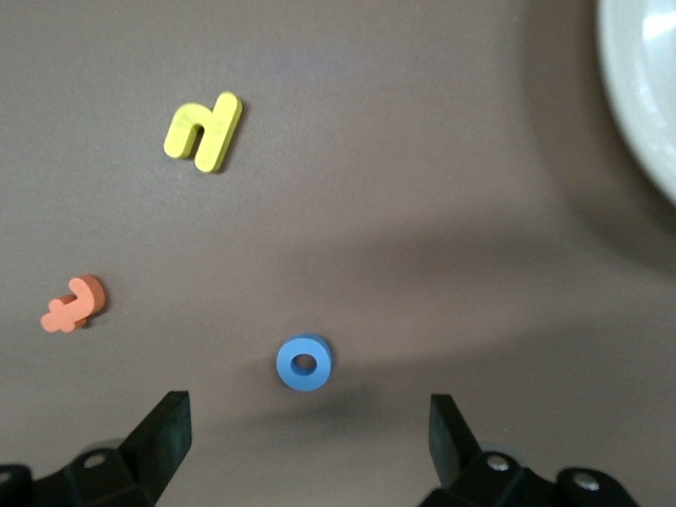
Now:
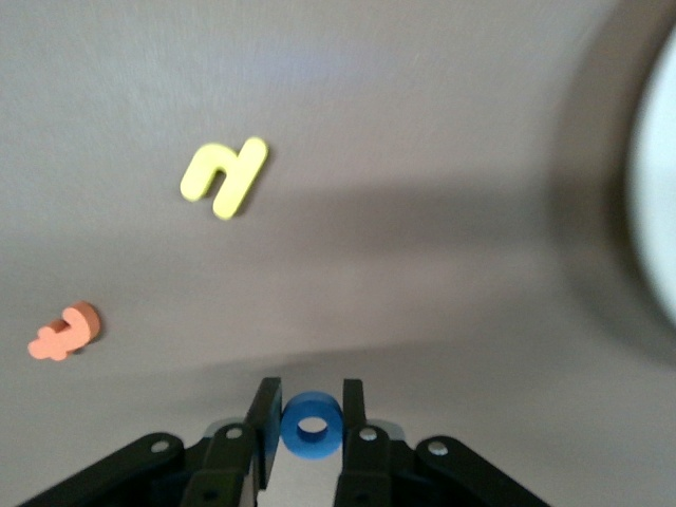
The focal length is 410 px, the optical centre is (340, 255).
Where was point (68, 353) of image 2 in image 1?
[76, 324]
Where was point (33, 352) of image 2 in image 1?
[45, 325]
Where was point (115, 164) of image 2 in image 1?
[106, 134]
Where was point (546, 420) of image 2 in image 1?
[570, 361]
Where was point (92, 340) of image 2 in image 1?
[98, 311]
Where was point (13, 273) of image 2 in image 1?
[24, 250]
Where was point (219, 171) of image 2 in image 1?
[198, 127]
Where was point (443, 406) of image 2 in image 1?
[452, 352]
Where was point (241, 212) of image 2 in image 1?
[222, 165]
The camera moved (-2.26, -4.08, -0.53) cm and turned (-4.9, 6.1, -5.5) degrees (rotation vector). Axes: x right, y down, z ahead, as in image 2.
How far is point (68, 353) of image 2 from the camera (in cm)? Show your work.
Same point in image 1: (76, 324)
Lens distortion: small
With the camera's turn undone = (76, 324) rotated by (4.9, -6.1, 5.5) degrees = (8, 263)
Disparity in y = 263 - 353 = -90 px
Pixels from centre = 263 - 255 = 8 px
Depth = (focal length * move down - pixels from centre * move ahead) / disparity = (410 * (-4.08) - 8 * (-0.53)) / (-90) = (-1672.8 - (-4.24)) / (-90) = -1668.56 / (-90) = 18.5 cm
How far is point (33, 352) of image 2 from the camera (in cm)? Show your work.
Same point in image 1: (45, 325)
Lens distortion: small
With the camera's turn undone = (45, 325) rotated by (4.9, -6.1, 5.5) degrees = (-28, 261)
Disparity in y = 261 - 352 = -91 px
Pixels from centre = 261 - 255 = 6 px
Depth = (focal length * move down - pixels from centre * move ahead) / disparity = (410 * (-4.08) - 6 * (-0.53)) / (-91) = (-1672.8 - (-3.18)) / (-91) = -1669.62 / (-91) = 18.3 cm
